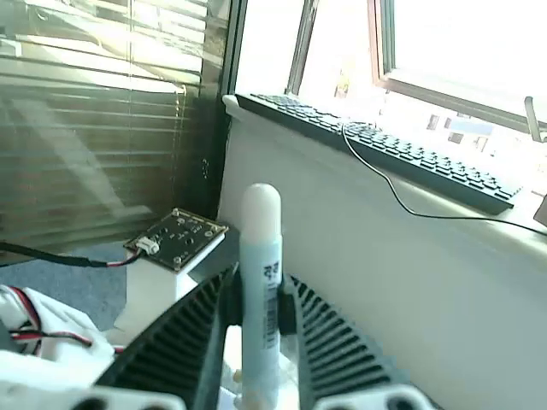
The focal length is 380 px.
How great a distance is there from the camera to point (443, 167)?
44.5cm

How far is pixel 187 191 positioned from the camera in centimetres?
74.5

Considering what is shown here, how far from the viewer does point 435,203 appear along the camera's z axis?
422 millimetres

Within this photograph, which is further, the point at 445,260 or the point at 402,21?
the point at 402,21

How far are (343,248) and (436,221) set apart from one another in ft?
0.57

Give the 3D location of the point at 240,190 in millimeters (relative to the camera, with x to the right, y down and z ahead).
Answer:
(-82, -28, 733)

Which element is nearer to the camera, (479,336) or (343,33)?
(479,336)

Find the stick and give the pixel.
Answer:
[261,248]

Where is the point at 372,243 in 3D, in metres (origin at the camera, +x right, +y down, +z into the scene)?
(0.123, 0.052, 0.535)

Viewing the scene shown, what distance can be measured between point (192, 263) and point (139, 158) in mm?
533

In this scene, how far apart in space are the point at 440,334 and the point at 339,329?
460 mm

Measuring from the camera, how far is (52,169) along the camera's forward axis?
579 mm

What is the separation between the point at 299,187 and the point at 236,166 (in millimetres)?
166

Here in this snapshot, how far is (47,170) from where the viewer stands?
1.887ft

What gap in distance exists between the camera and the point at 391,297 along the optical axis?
21.18 inches

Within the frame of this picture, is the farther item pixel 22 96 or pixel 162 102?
pixel 162 102

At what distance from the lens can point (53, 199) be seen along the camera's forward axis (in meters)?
0.60

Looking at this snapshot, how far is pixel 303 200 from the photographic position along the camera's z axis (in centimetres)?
61.1
